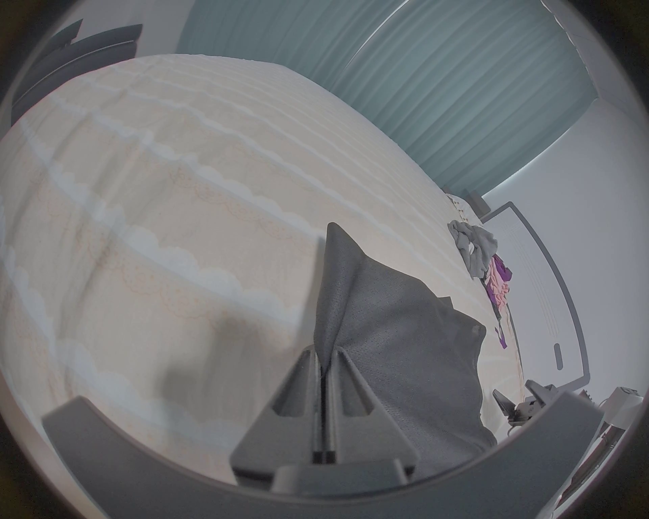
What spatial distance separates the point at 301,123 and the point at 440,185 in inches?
68.49

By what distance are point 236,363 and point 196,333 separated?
0.085 ft

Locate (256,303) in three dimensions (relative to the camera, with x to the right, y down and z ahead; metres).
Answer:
(-0.041, 0.026, 0.100)

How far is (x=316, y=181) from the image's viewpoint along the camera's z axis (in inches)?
7.69

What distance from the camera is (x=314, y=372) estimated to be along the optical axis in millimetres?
67

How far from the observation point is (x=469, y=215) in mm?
983

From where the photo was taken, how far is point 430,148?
118.9 cm

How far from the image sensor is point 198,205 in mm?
104

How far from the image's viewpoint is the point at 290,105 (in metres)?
0.297

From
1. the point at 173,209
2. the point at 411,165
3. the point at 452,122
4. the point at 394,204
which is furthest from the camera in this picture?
the point at 452,122

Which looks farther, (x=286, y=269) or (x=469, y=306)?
(x=469, y=306)

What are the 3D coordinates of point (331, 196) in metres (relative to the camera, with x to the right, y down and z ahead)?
(0.009, -0.074, 0.197)

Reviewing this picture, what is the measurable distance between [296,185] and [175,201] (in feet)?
0.372

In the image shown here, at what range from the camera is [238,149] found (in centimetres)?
15.0

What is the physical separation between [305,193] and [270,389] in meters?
0.168

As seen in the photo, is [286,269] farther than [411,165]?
No

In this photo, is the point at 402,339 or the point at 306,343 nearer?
the point at 306,343

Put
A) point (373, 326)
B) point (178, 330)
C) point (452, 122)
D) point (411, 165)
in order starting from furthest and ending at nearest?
point (452, 122)
point (411, 165)
point (373, 326)
point (178, 330)

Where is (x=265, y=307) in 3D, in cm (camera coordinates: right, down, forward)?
(-3.5, 2.9, 10.2)

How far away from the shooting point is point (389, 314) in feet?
0.496

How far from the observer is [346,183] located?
23.5 centimetres

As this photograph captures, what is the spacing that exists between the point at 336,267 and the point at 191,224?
104 mm
